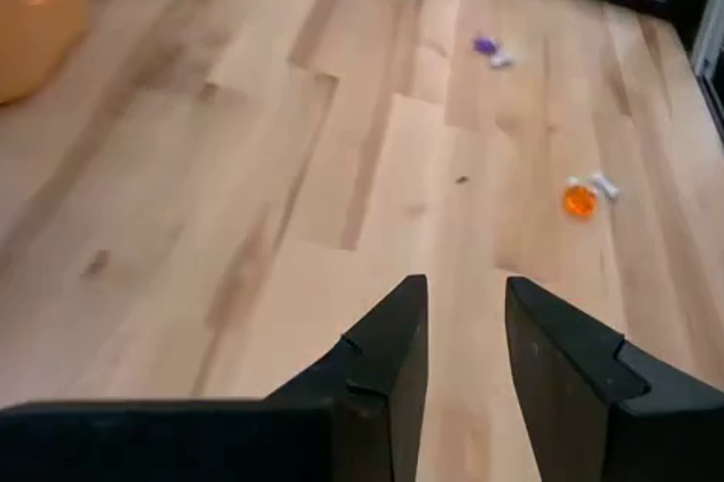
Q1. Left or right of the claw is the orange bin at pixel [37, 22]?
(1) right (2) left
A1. (2) left

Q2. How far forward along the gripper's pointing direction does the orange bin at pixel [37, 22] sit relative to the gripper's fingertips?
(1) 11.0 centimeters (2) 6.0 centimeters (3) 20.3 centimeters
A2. (3) 20.3 centimeters

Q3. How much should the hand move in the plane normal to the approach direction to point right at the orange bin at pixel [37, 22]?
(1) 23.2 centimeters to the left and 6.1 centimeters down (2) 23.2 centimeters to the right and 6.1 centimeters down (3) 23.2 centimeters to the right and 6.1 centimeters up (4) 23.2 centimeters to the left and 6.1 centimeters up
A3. (4) 23.2 centimeters to the left and 6.1 centimeters up

